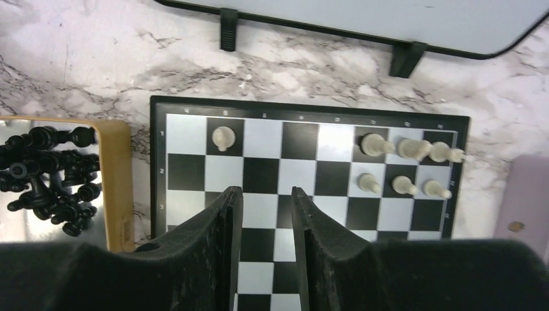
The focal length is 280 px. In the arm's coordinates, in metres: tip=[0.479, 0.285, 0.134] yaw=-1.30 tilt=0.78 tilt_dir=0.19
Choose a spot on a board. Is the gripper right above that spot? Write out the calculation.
Board: at (294, 149)
Going straight down, the gripper lands at: (261, 168)
Offset right in the image ≈ 0.028 m
Offset up in the image ≈ 0.017 m
Image right, in the arm's axes = (cos(yaw), sin(yaw)) = (cos(-1.30), sin(-1.30)) = (0.267, -0.964)
Image up, in the arm's axes = (-sin(yaw), cos(yaw)) = (0.964, 0.267)
Move = offset right × image right + offset up × image up = 0.028 × (0.267, -0.964) + 0.017 × (0.964, 0.267) = (0.024, -0.022) m
New position = tip + move = (0.479, 0.285) + (0.024, -0.022) = (0.503, 0.263) m
Distance to move = √(0.024² + (-0.022)²) = 0.033 m
Lined up (within 0.02 m)? 0.033 ≥ 0.02, so no
